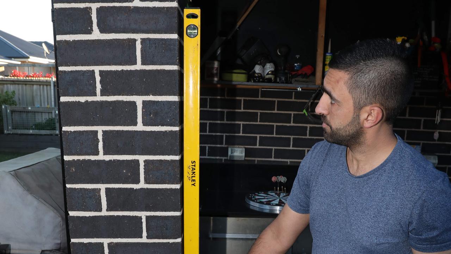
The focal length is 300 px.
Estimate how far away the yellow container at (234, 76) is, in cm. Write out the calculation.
Edge pixels: (221, 75), (248, 75)
True span ~ 19.2 cm
Apparent span = 248 - 221 = 27 px
Distance from the camera = focal length * true span / apparent span = 300 * 19.2 / 27 = 213.3 cm
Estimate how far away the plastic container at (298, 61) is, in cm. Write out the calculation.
Edge pixels: (296, 54), (298, 70)
True span ~ 12.7 cm
Apparent span = sqrt((298 - 296)**2 + (70 - 54)**2) = 16 px
Distance from the camera = focal length * true span / apparent span = 300 * 12.7 / 16 = 238.1 cm
